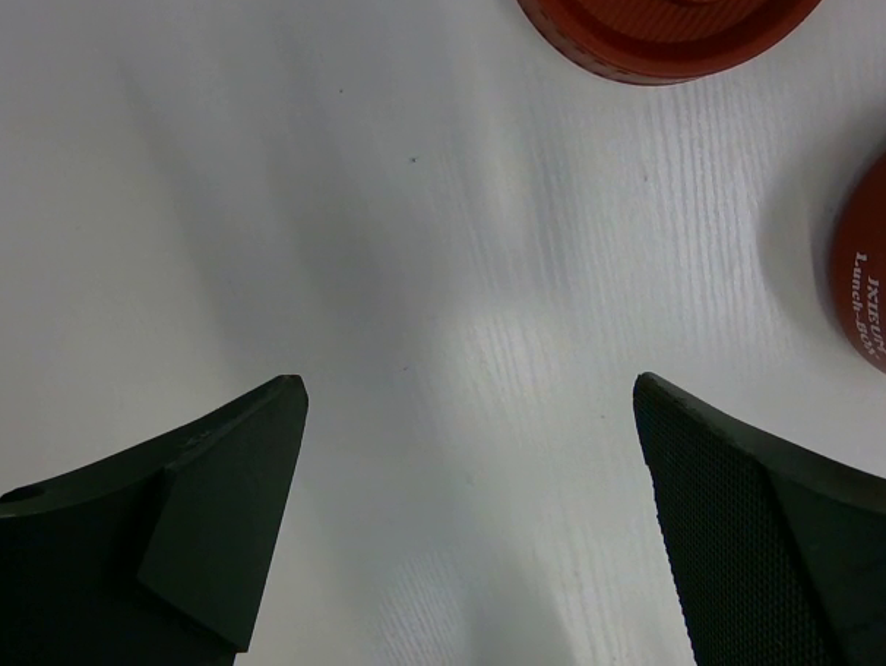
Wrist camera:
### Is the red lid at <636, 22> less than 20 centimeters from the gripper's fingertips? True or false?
true

